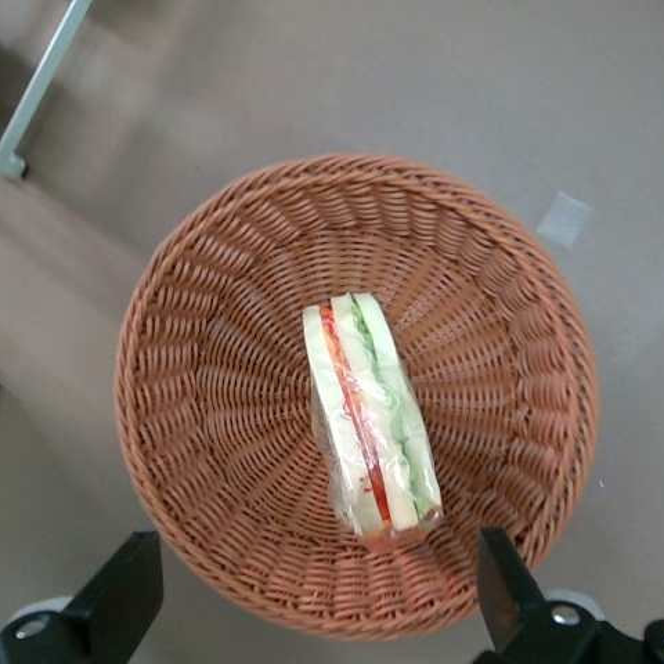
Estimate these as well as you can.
Q1. If the image were flipped top to bottom before planning, on which side, right or left, would the basket seen at <227, 466> appear?
A1. left

Q2. Mirror this picture across its horizontal midline: is the basket seen at <227, 466> now right or left of centre?
A2. left

